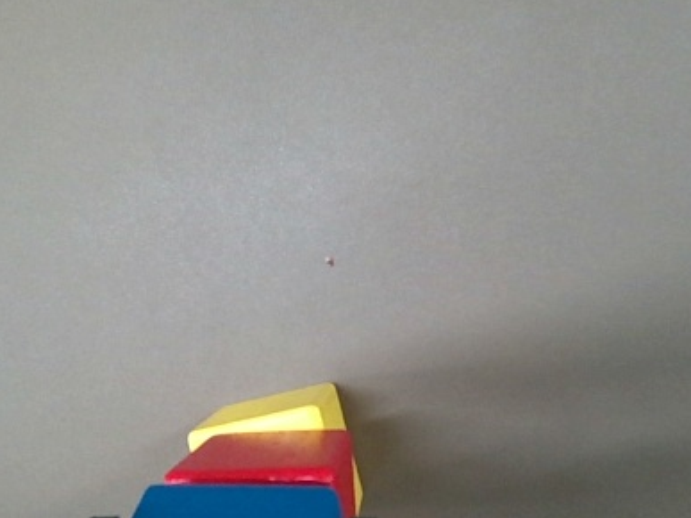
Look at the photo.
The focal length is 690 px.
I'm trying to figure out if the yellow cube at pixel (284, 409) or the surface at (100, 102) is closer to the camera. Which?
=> the yellow cube at pixel (284, 409)
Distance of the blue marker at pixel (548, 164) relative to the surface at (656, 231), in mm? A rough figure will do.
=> not in frame
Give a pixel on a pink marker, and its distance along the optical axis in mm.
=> no pink marker in view
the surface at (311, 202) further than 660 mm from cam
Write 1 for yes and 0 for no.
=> 0
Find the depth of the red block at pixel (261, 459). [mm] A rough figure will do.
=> around 187 mm
